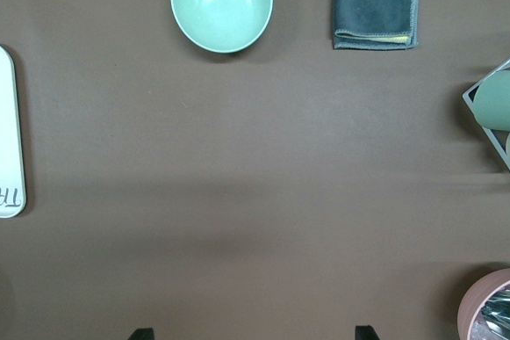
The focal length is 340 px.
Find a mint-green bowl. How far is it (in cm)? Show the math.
Location: (221, 21)
Edges: (177, 24), (268, 24)
Apparent size = 268 − 177 = 91 px
Physical size ≈ 12.4 cm
Depth = focal length × physical size / apparent size = 340 × 12.4 / 91 = 46.3 cm
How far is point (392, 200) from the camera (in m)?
0.549
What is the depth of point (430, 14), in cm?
49.6
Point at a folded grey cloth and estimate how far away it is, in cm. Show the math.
Location: (375, 21)
Edges: (332, 23), (417, 23)
Apparent size = 417 − 332 = 85 px
Physical size ≈ 12.4 cm
Depth = focal length × physical size / apparent size = 340 × 12.4 / 85 = 49.6 cm
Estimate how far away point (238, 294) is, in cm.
57.9
